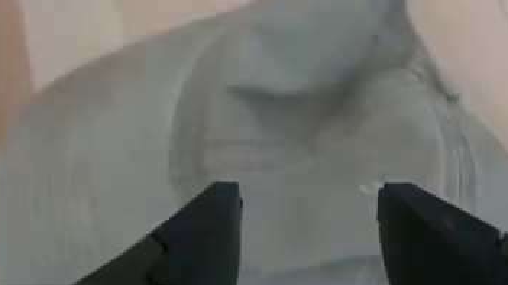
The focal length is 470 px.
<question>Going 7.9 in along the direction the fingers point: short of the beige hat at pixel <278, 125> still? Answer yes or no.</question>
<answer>No.</answer>
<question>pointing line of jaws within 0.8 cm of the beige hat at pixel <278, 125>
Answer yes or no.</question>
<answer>No.</answer>
